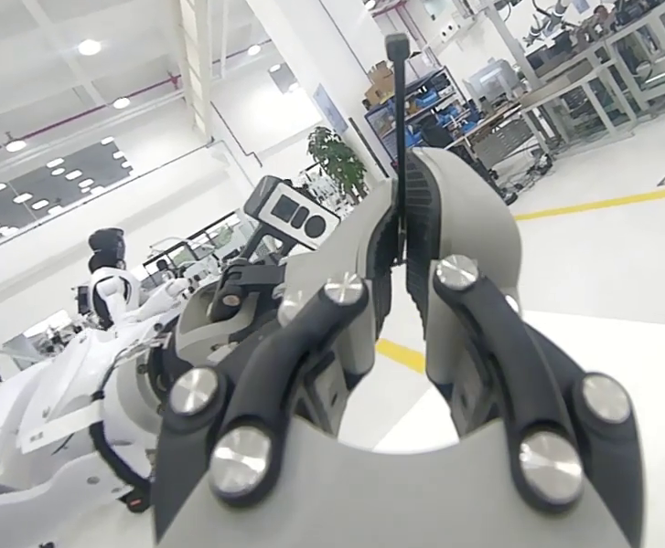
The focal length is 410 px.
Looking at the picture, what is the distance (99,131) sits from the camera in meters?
7.540

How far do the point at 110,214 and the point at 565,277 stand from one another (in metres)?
7.563

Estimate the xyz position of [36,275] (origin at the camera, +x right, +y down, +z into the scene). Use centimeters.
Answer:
(-453.2, -15.4, 743.4)

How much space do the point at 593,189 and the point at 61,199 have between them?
8.060 meters

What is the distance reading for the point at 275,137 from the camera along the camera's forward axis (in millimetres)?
7599

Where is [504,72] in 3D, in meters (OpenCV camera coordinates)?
(1.875, -2.191, 3.863)

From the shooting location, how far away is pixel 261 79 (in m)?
7.462

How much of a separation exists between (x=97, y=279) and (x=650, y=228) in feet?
10.129

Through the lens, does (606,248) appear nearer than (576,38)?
Yes

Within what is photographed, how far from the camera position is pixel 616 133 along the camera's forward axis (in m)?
3.064

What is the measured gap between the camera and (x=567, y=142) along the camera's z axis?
12.227ft

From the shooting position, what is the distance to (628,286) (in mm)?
1613

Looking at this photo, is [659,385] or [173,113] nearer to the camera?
[659,385]

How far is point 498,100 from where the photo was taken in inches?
156.26

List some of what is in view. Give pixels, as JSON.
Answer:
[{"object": "black zip tie", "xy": [397, 100]}]

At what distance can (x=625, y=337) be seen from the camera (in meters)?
0.464

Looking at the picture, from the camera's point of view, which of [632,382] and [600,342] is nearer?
[632,382]

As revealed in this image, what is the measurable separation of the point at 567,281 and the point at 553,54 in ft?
10.485
